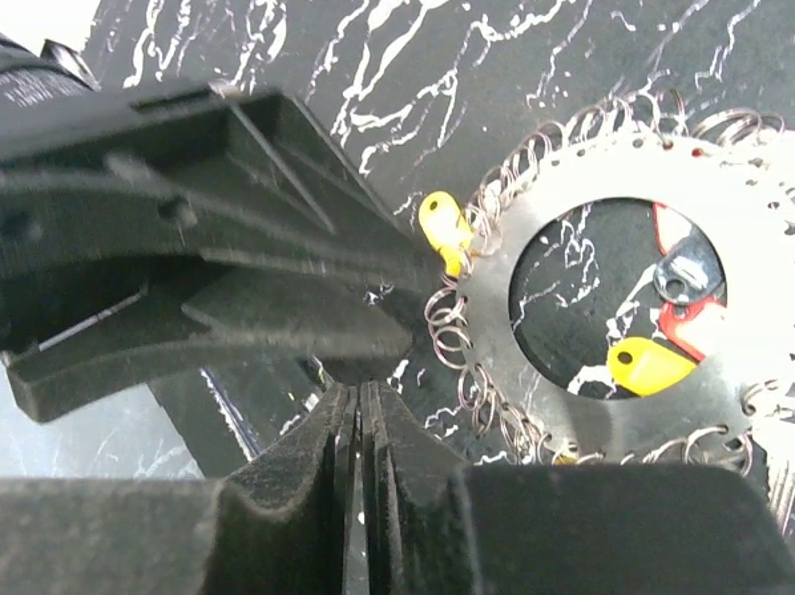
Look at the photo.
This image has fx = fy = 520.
Of the left or right border of the picture, which does the red tag at pixel (x=693, y=326) sit nearer to?
A) right B) left
A) right
In the unaltered camera image, is the yellow tag at pixel (x=645, y=368) to the right or left of the gripper?
A) right B) left
A) right
Viewing the camera frame through a mirror by mistake, on which side of the gripper would the yellow tag at pixel (x=645, y=368) seem to be, left or right?
A) right B) left
B) left
